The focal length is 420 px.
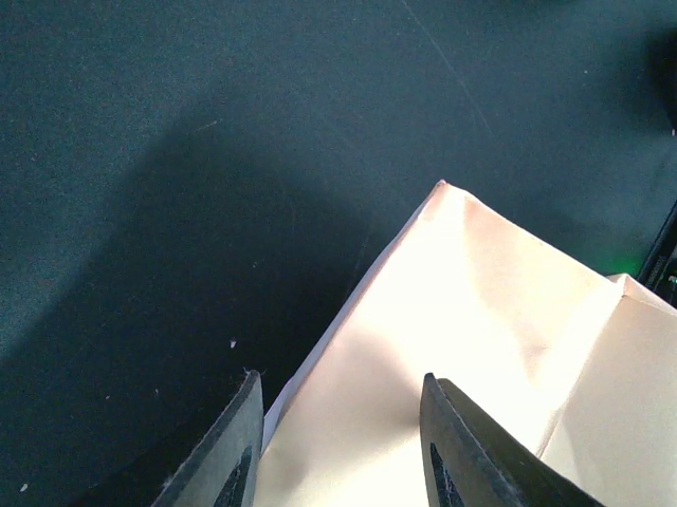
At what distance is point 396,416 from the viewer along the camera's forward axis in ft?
0.33

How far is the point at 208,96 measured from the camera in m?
0.15

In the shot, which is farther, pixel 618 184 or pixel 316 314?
pixel 618 184

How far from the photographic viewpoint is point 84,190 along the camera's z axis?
5.18 inches

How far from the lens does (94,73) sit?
0.13 meters

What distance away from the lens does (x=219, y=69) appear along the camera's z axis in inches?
5.84

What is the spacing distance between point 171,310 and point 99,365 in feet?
0.10

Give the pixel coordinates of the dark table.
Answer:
(159, 158)

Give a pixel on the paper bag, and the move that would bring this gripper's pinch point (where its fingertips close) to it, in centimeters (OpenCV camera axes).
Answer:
[476, 307], offset (3.5, -2.0, 1.1)

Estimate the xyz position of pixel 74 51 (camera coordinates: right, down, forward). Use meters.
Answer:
(-0.081, -0.063, 0.126)

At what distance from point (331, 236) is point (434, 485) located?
0.12m

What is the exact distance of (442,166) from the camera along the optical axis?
20.9 centimetres

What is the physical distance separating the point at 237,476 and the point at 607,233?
31.5cm

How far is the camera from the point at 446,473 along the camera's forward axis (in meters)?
0.08

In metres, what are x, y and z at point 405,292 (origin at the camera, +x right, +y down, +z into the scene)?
(0.016, 0.009, 0.104)

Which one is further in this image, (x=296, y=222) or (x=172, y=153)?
(x=296, y=222)

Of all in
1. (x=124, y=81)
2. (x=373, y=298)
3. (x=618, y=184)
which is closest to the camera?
(x=373, y=298)

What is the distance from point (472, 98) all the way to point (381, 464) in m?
0.18

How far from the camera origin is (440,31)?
19.8 cm
